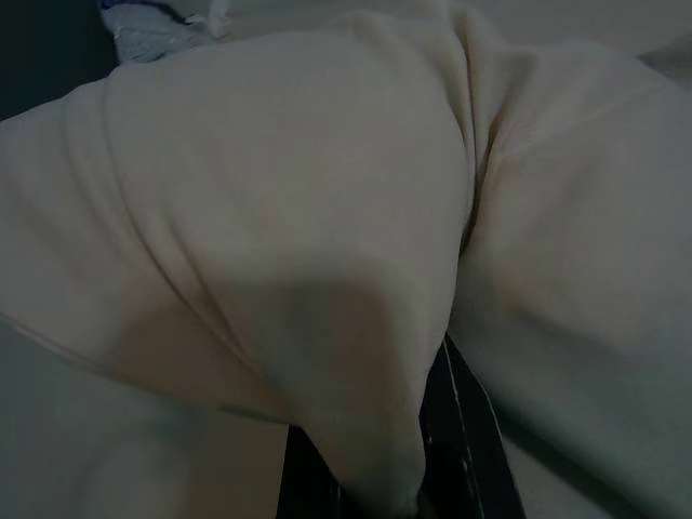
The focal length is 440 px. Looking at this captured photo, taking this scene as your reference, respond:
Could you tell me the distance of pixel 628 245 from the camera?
0.08 metres

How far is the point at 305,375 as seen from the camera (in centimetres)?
6.4

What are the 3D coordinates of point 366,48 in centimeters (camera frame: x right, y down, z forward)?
(0.4, -4.8, 10.0)

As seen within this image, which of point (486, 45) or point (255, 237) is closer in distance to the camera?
point (255, 237)

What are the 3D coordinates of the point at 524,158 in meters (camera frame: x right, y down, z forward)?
(0.040, -0.023, 0.099)

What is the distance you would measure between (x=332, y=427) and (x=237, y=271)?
0.03 m

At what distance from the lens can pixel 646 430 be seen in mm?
73

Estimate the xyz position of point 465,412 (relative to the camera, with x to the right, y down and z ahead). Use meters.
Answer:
(0.017, 0.023, 0.066)

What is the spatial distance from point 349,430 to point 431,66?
8.2cm

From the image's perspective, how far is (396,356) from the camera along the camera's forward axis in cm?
6.4

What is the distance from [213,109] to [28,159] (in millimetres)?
39

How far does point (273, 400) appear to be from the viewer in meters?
0.07

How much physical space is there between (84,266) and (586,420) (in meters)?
0.09

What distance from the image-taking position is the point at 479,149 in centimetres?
10.1

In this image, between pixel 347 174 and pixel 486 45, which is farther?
pixel 486 45

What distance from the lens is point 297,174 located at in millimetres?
75

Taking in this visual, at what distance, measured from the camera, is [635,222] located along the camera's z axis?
0.09m

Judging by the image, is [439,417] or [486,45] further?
[486,45]

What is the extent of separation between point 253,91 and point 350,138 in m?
0.02

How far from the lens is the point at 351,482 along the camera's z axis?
6.2 cm

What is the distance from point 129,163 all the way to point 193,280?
0.085ft
